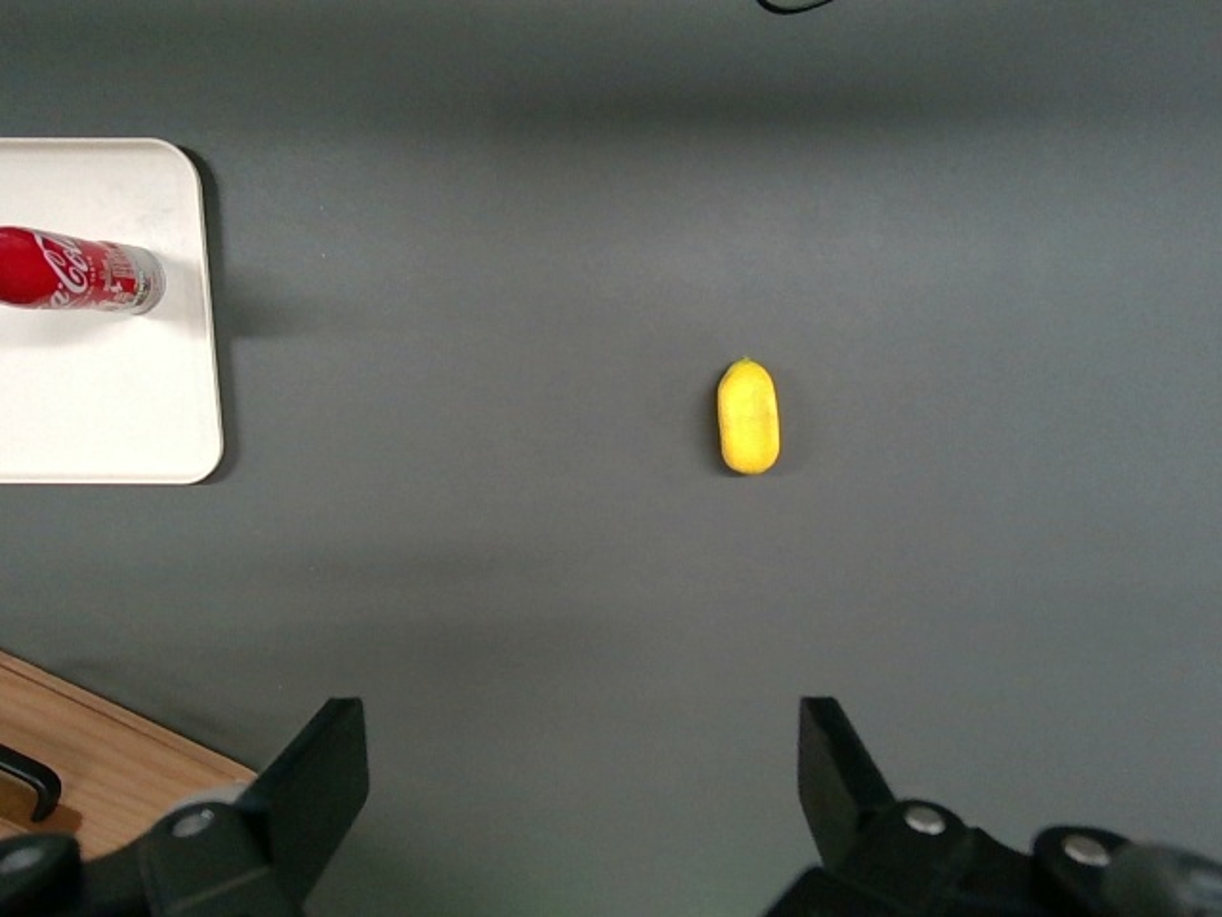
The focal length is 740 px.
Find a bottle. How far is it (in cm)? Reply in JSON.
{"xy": [77, 272], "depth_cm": 48.0}
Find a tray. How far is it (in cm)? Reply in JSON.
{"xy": [115, 402], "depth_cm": 58.5}
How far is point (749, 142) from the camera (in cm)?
55.5
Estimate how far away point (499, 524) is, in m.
0.601
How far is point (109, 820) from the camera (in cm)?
54.9
